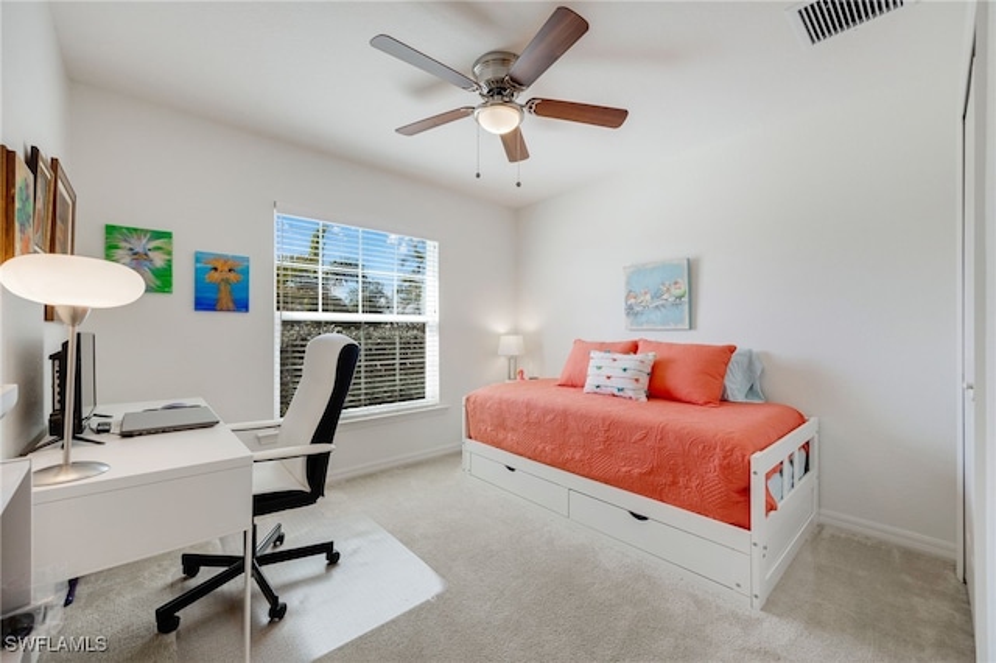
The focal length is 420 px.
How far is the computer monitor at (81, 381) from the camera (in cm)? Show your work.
Edges: (79, 331), (78, 439)
Physical size ≈ 38.9 cm
Size in the image = sqrt((79 - 78)^2 + (439 - 331)^2) = 108 px
Depth = focal length * physical size / size in the image = 420 * 38.9 / 108 = 151.3 cm
